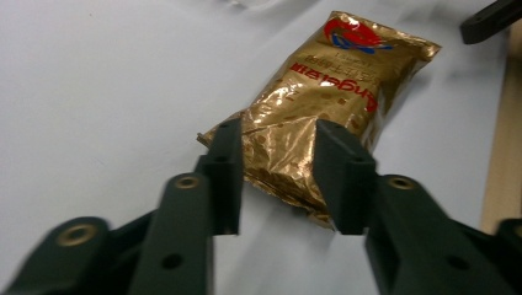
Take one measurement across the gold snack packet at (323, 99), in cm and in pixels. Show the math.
Real size ≈ 7.9 cm
Opposite edges: (278, 70), (377, 135)
Apparent size = √((377 − 278)² + (135 − 70)²) = 118 px
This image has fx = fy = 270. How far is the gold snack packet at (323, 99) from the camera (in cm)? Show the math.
Distance = focal length × real size ÷ apparent size = 270 × 7.9 ÷ 118 = 18.1 cm
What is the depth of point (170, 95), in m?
0.206
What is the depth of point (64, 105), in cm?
19.6
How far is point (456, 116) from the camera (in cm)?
20.5
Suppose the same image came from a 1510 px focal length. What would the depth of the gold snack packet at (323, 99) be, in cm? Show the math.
Distance = focal length × real size ÷ apparent size = 1510 × 7.9 ÷ 118 = 101.1 cm
